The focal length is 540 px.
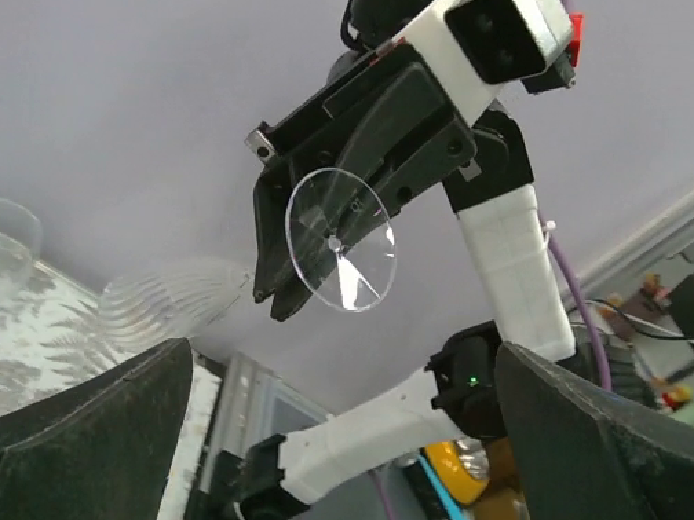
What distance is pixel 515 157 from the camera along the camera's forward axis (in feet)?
1.148

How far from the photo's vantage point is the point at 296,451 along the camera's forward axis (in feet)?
1.855

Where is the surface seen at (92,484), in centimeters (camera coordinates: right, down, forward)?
(-4.3, 3.8, 8.9)

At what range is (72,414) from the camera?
8.8 centimetres

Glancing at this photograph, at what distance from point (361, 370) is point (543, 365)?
80.0cm

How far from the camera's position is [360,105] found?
254 mm

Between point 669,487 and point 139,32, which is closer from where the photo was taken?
point 669,487

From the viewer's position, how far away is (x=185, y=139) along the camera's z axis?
2.163 feet

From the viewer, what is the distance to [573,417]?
9.5 centimetres

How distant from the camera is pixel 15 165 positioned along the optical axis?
678 mm

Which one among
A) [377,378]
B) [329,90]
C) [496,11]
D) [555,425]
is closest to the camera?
[555,425]

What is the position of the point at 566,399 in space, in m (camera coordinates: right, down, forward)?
(0.041, 0.026, 0.098)

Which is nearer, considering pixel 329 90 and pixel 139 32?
pixel 329 90

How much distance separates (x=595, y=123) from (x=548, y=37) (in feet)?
1.640

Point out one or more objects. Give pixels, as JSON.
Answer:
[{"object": "held glass", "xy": [342, 238]}]

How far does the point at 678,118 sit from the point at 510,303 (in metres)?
0.424

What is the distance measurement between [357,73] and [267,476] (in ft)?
1.480

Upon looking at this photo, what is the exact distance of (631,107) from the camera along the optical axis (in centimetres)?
66.2
